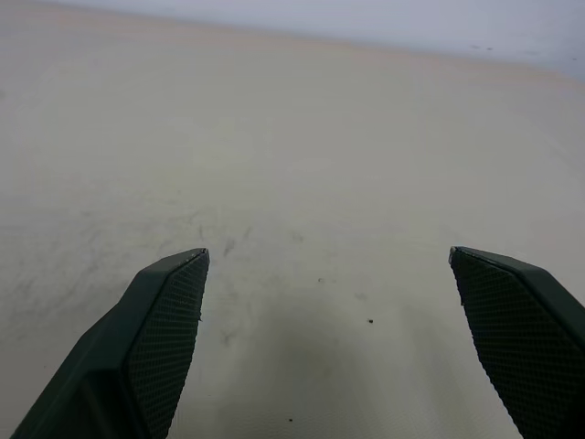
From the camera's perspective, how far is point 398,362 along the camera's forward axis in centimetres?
12.8

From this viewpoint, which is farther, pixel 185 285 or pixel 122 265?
pixel 122 265

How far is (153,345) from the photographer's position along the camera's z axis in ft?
0.218

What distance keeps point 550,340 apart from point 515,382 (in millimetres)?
15

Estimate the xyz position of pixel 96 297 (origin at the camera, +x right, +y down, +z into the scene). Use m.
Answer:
(-0.076, 0.030, 0.141)

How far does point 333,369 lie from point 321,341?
12 millimetres

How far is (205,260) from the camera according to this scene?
102 mm

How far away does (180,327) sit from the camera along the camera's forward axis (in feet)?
0.265

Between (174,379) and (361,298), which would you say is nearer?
(174,379)

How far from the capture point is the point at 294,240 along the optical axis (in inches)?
7.03

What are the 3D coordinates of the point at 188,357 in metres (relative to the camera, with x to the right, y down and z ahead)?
(-0.025, 0.033, 0.088)

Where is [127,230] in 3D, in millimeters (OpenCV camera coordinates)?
(-76, 5, 170)

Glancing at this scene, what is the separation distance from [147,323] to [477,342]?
78mm

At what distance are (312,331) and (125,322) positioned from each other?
88 mm

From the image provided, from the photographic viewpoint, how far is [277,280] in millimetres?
158

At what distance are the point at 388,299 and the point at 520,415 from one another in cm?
8.2

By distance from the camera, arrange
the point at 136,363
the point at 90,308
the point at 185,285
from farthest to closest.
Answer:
1. the point at 90,308
2. the point at 185,285
3. the point at 136,363

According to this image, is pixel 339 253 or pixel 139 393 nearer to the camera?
pixel 139 393

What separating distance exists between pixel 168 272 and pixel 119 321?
0.015 meters

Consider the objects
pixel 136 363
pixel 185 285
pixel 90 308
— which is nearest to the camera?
pixel 136 363

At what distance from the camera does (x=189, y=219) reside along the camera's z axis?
18.0 cm

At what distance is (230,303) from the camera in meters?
0.146

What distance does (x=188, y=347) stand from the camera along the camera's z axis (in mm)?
88
